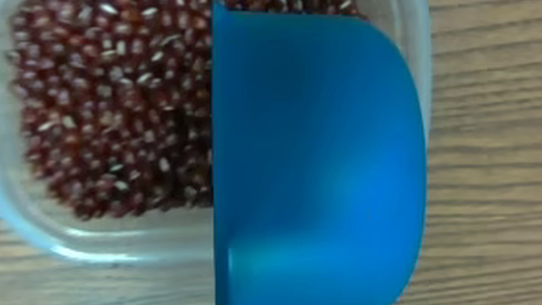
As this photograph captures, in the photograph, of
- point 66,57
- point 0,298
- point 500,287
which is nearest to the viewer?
point 66,57

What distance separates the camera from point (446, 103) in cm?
28.9

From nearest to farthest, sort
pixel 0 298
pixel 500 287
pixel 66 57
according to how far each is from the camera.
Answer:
pixel 66 57
pixel 0 298
pixel 500 287

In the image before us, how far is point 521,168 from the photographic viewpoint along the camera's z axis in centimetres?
30.3

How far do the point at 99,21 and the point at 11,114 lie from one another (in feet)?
0.149

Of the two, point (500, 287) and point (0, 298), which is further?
point (500, 287)

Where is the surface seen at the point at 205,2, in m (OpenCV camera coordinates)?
(-0.024, -0.054, 0.219)

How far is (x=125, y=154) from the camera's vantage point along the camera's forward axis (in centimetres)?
21.8

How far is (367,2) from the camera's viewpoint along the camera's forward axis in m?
0.223

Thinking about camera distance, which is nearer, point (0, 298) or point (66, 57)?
point (66, 57)

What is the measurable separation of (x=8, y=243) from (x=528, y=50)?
0.872 ft

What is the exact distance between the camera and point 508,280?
1.048ft

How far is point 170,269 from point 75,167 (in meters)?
0.098

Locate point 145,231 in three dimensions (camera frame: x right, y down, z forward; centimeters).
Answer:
(-4.8, 3.0, 22.4)

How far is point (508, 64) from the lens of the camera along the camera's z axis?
11.32 inches

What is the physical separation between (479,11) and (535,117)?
0.061 metres

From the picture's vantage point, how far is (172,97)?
0.221 m

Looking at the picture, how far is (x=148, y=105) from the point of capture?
0.712 ft

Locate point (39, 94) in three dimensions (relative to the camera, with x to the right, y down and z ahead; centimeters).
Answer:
(-8.2, -2.1, 20.8)

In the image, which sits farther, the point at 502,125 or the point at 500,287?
the point at 500,287

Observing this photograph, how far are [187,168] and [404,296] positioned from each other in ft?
0.504

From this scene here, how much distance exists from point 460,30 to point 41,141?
19.1cm

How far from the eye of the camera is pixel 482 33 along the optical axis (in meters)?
0.282
